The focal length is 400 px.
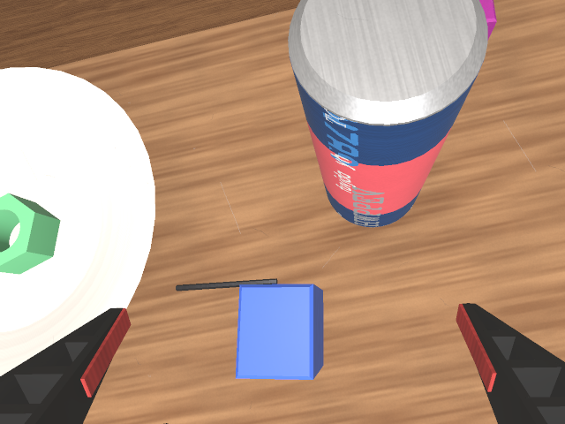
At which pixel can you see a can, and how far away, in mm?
(382, 94), 98 mm

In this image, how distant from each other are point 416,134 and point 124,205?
0.609ft

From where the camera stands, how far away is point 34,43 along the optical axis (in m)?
1.359

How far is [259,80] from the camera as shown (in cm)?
26.0

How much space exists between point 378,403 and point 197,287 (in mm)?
115

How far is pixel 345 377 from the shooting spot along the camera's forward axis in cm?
20.8

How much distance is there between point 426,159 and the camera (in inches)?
5.32

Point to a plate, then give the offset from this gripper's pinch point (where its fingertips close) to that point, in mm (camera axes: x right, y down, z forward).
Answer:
[55,169], offset (-147, -61, 135)

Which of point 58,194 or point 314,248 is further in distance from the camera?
point 58,194

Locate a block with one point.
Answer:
(280, 331)

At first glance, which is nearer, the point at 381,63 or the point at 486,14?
the point at 381,63

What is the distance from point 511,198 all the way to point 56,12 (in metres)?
1.585

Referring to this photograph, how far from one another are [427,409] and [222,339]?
0.371 ft

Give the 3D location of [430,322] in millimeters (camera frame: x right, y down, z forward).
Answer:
(78, 58, 206)

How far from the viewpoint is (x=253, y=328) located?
0.562 ft

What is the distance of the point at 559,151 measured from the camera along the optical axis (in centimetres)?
21.5

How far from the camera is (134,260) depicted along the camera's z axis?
223 mm

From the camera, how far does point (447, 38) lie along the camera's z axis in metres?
0.098

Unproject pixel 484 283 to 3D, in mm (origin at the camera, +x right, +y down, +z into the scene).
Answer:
(107, 38, 206)

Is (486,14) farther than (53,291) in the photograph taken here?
No
